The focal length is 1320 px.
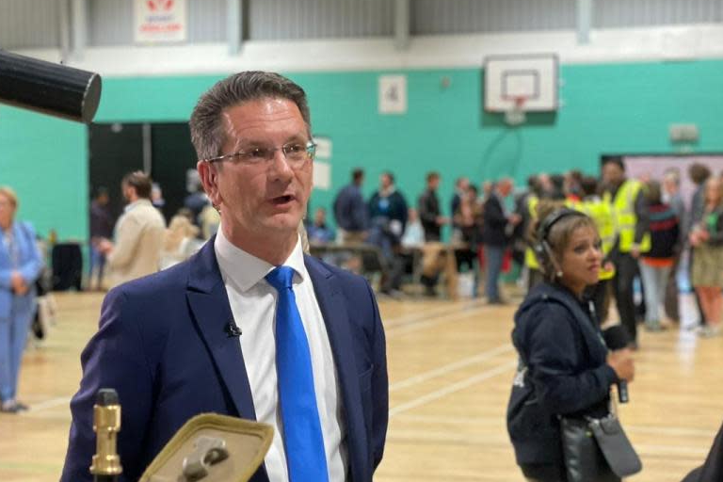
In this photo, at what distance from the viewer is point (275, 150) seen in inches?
88.5

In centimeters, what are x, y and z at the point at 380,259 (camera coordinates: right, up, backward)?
(29, -27, -1974)

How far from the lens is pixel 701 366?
12.2 metres

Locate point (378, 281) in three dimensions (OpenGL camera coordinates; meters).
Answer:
(0.27, -0.64, -20.54)

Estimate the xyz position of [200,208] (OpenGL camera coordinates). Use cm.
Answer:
(-235, 48, -1925)

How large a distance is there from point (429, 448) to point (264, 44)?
48.9 feet

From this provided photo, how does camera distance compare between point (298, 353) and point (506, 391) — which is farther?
point (506, 391)

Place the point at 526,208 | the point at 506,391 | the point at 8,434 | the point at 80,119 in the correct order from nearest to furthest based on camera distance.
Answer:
1. the point at 80,119
2. the point at 8,434
3. the point at 506,391
4. the point at 526,208

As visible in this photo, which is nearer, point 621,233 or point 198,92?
point 621,233

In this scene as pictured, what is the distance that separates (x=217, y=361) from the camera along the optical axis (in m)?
2.20

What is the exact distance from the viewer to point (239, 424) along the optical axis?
153 centimetres

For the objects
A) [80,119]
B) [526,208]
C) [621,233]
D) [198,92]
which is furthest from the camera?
[198,92]

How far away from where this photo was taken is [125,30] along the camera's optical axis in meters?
23.4

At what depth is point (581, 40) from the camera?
21.0 meters

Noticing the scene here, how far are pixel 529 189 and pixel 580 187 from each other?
4729 mm

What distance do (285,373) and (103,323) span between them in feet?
1.07

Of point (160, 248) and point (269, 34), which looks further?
point (269, 34)

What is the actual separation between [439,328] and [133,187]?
708cm

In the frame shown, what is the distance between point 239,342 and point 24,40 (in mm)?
22668

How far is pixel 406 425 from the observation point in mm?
9527

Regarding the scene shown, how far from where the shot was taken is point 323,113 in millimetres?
22403

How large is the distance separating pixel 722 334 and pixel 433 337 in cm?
323

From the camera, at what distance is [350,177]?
2244 cm
